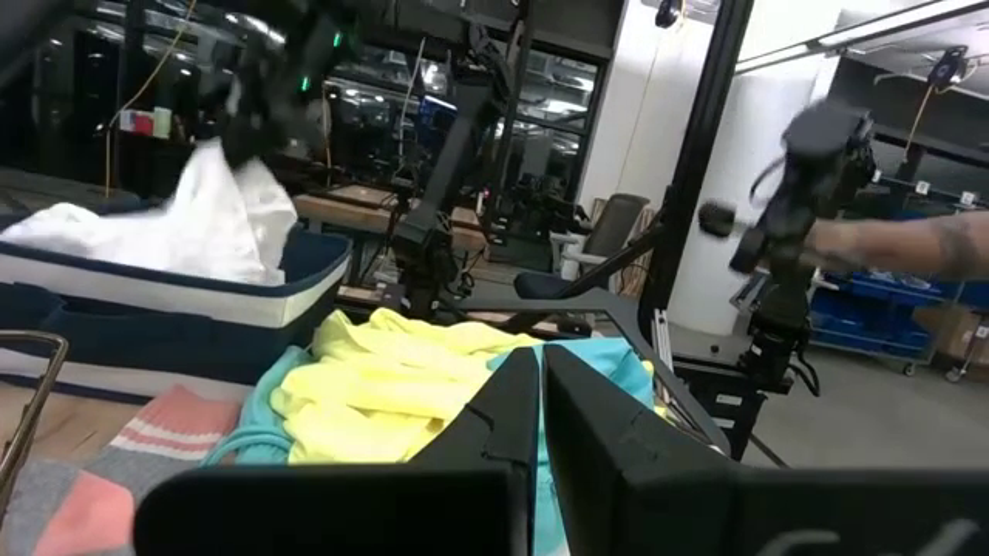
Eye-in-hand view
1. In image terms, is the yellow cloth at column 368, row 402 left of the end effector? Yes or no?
Yes.
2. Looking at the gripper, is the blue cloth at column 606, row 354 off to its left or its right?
The answer is right.
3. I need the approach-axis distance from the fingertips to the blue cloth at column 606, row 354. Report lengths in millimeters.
314 millimeters more.
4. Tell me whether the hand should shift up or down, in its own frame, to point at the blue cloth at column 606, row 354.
Move the gripper down.
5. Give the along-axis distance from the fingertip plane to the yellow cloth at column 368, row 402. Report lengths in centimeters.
Something like 21.8 centimeters.
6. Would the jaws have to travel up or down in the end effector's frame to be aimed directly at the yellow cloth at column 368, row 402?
Go down.
